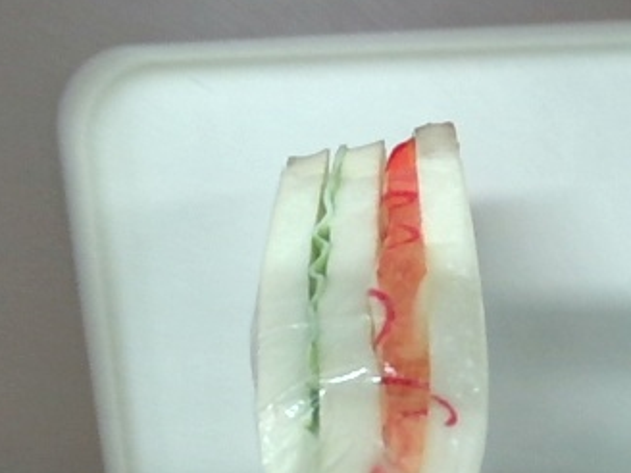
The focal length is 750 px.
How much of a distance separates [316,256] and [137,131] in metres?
0.179

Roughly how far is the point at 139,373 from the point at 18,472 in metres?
0.079

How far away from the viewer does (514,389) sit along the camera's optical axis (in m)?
0.301

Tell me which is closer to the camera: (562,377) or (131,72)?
(562,377)

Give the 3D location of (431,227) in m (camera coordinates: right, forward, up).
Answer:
(0.026, 0.164, 0.002)

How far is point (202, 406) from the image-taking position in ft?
1.085

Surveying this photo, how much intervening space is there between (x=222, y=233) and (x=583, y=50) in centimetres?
16.1

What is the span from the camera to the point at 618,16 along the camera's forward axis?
0.917ft

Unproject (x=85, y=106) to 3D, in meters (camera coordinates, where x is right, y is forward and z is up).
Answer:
(-0.091, 0.325, 0.051)

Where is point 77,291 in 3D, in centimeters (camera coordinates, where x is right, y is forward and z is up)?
(-10.1, 33.7, -2.5)

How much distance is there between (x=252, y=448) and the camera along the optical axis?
32.9 centimetres

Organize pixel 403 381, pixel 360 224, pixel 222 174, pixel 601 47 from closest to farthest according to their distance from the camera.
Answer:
pixel 403 381 → pixel 360 224 → pixel 601 47 → pixel 222 174

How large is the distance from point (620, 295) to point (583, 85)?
0.276 ft

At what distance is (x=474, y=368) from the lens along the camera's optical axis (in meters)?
0.142

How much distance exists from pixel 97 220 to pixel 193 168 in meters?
0.048

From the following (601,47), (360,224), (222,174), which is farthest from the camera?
(222,174)

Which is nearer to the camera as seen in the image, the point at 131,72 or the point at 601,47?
the point at 601,47

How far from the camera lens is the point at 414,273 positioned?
156 millimetres

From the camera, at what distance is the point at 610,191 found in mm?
286

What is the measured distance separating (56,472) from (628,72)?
0.301 metres

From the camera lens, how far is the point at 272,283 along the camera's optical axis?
0.162 m

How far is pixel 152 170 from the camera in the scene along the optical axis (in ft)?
1.057

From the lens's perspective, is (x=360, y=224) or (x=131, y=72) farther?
(x=131, y=72)
